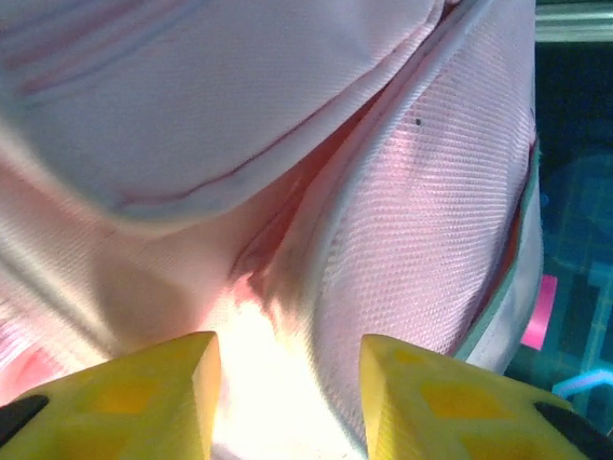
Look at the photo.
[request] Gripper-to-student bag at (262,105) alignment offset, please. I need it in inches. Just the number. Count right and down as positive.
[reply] -0.3, -1.8
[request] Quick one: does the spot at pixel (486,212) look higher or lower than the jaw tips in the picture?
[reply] higher
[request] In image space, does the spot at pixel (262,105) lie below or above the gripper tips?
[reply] above
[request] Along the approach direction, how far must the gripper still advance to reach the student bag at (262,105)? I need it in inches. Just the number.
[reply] 1.7
